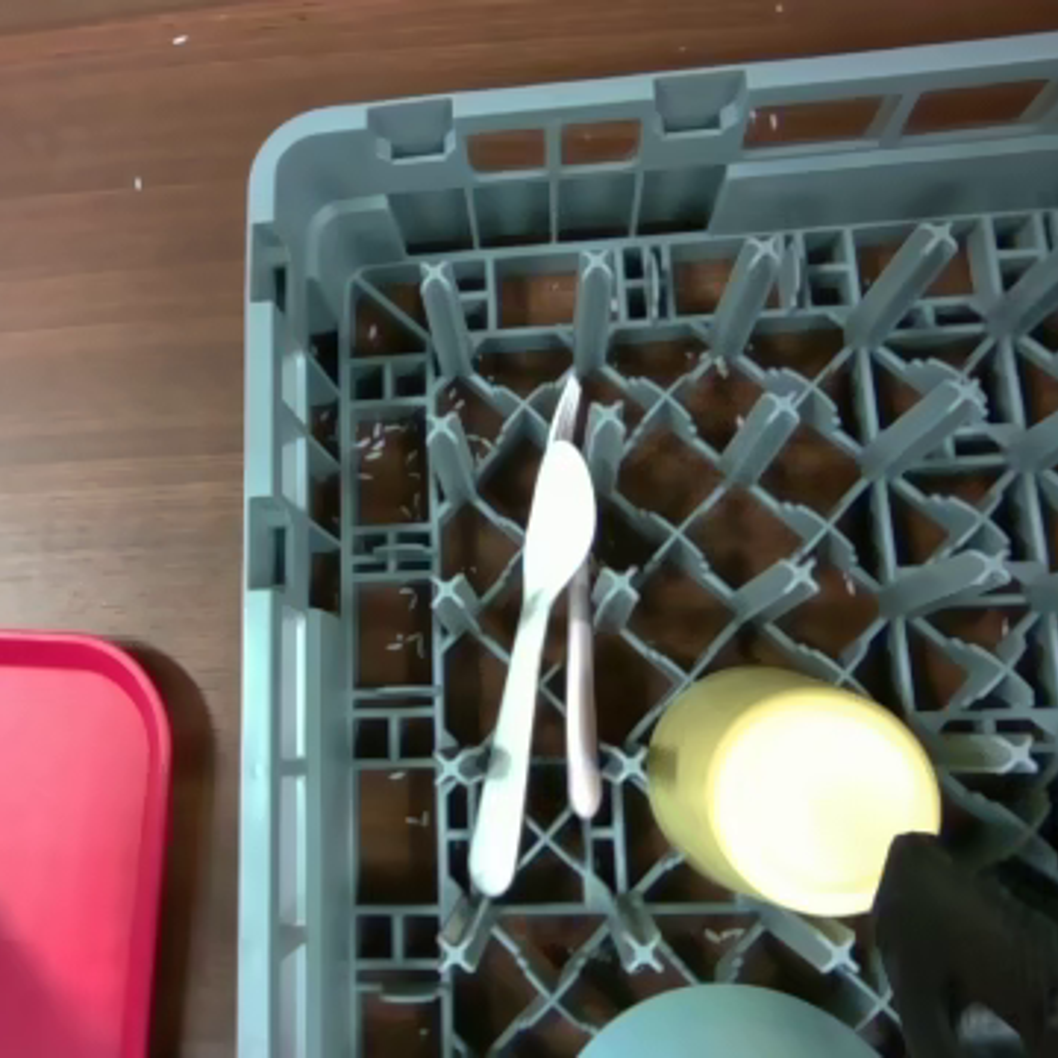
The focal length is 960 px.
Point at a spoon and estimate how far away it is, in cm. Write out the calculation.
Location: (559, 533)
Edge pixels: (487, 895), (576, 451)
Size in pixels = √((576 - 487)² + (895 - 451)²) = 453 px
Real size ≈ 15.4 cm
Distance = focal length × real size / size in pixels = 960 × 15.4 / 453 = 32.6 cm
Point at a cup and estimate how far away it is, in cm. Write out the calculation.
Location: (789, 765)
Edge pixels: (753, 894), (831, 688)
Size in pixels = √((831 - 753)² + (894 - 688)²) = 220 px
Real size ≈ 5.6 cm
Distance = focal length × real size / size in pixels = 960 × 5.6 / 220 = 24.4 cm
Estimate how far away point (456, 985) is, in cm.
33.7
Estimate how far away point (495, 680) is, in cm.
36.0
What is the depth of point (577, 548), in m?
0.322
